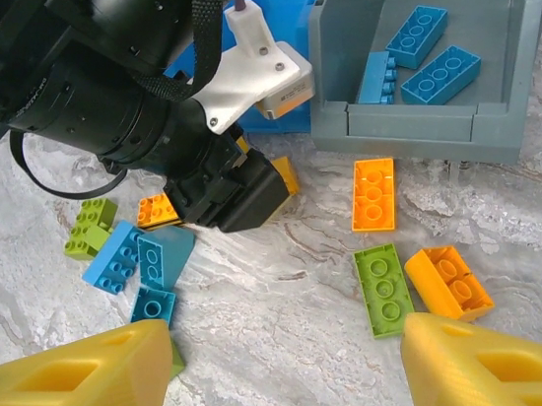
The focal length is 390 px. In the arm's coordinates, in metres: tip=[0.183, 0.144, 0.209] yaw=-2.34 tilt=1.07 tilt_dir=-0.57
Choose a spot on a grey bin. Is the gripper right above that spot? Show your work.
Grey bin: pixel (428, 129)
Where the gripper would land: (391, 401)
Gap right in the picture: about 0.063 m
Gap up in the picture: about 0.168 m
Picture right, in the arm's axes = (cos(yaw), sin(yaw)) = (cos(-2.34), sin(-2.34)) = (-0.696, -0.718)
Picture up, in the arm's axes = (-sin(yaw), cos(yaw)) = (0.718, -0.696)
Move = gap right * picture right + gap up * picture up = 0.063 * (-0.696, -0.718) + 0.168 * (0.718, -0.696) = (0.077, -0.162) m
Target = tip + move = (0.183, 0.144) + (0.077, -0.162) = (0.260, -0.018) m
Distance to move = sqrt(0.077^2 + (-0.162)^2) = 0.179 m
Lined up (within 0.02 m)? 0.179 >= 0.02, so no
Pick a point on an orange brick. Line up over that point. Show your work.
Orange brick: pixel (447, 282)
Where the gripper would land: (391, 401)
Gap right in the picture: about 0.051 m
Gap up in the picture: about 0.066 m
Picture right, in the arm's axes = (cos(yaw), sin(yaw)) = (cos(-2.34), sin(-2.34)) = (-0.696, -0.718)
Picture up, in the arm's axes = (-sin(yaw), cos(yaw)) = (0.718, -0.696)
Move = gap right * picture right + gap up * picture up = 0.051 * (-0.696, -0.718) + 0.066 * (0.718, -0.696) = (0.012, -0.083) m
Target = tip + move = (0.183, 0.144) + (0.012, -0.083) = (0.195, 0.061) m
Distance to move = sqrt(0.012^2 + (-0.083)^2) = 0.084 m
Already lined up (within 0.02 m)? 0.084 >= 0.02, so no
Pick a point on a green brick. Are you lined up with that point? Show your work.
Green brick: pixel (383, 288)
Where the gripper would land: (391, 401)
Gap right in the picture: about 0.008 m, ignoring height (the point only appears left of the landing spot because of the viewpoint)
Gap up in the picture: about 0.072 m
Picture right, in the arm's axes = (cos(yaw), sin(yaw)) = (cos(-2.34), sin(-2.34)) = (-0.696, -0.718)
Picture up, in the arm's axes = (-sin(yaw), cos(yaw)) = (0.718, -0.696)
Move = gap right * picture right + gap up * picture up = 0.008 * (-0.696, -0.718) + 0.072 * (0.718, -0.696) = (0.046, -0.056) m
Target = tip + move = (0.183, 0.144) + (0.046, -0.056) = (0.229, 0.088) m
Distance to move = sqrt(0.046^2 + (-0.056)^2) = 0.072 m
Lined up (within 0.02 m)? 0.072 >= 0.02, so no
